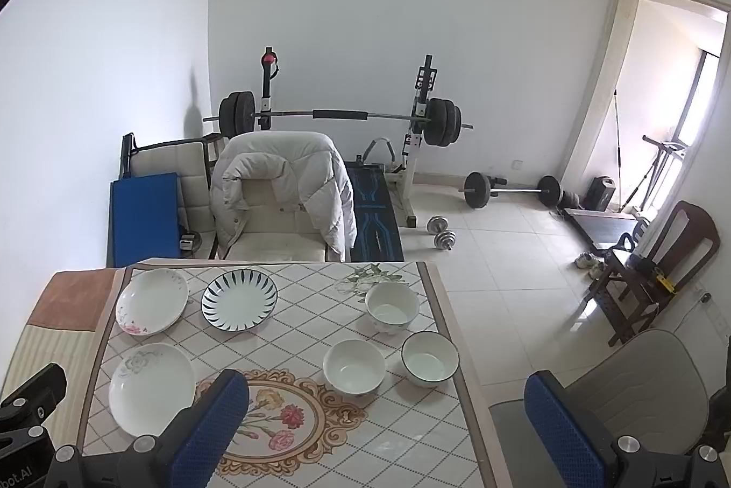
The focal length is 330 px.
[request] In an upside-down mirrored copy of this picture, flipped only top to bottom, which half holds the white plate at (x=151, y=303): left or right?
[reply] left
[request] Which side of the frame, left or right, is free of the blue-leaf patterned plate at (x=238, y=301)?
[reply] right
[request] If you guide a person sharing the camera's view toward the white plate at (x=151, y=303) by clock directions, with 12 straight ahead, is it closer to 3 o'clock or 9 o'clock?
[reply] 9 o'clock
